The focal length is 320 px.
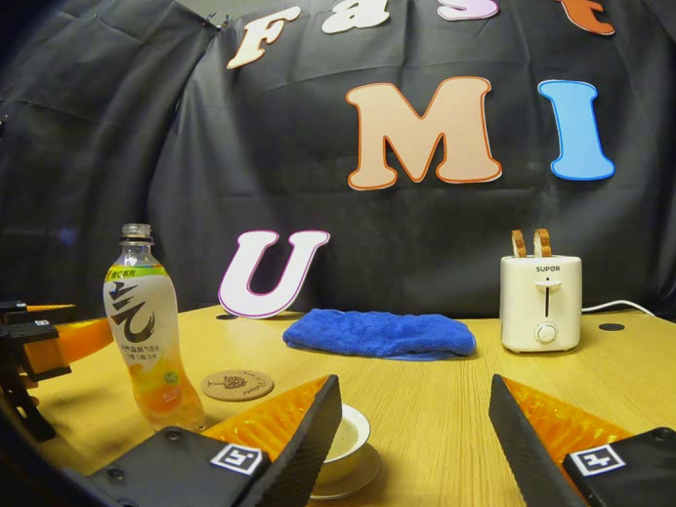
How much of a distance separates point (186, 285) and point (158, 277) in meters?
0.856

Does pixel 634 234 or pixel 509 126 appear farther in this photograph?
pixel 509 126

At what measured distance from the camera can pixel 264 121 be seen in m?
0.892

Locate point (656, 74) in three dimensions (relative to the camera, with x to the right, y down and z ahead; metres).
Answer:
(0.841, -0.600, 0.380)

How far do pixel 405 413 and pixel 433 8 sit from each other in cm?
125.8

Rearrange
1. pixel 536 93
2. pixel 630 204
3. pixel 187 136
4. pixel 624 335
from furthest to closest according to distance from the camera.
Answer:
pixel 187 136, pixel 536 93, pixel 630 204, pixel 624 335

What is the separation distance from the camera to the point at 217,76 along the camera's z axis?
3.329ft

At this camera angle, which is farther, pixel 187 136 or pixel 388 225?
pixel 187 136

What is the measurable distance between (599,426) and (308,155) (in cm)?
86.2

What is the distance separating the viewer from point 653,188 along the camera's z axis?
42.8 centimetres

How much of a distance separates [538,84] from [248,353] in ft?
3.123

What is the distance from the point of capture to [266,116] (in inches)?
35.08

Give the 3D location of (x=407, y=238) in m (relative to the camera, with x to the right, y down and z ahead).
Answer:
(0.164, -0.039, 0.724)

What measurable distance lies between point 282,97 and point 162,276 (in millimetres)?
862

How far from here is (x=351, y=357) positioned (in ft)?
1.575

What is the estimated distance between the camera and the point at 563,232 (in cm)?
55.5

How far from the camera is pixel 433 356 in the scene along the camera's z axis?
0.438 metres

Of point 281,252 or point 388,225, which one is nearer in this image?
point 388,225

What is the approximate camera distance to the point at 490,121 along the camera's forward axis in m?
0.627

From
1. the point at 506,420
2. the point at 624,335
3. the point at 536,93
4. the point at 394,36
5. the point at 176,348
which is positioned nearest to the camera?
the point at 506,420

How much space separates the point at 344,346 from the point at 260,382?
6.60 inches

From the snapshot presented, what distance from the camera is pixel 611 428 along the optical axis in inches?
2.44

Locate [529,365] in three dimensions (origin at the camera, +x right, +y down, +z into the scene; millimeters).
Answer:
(256, 185, 351)
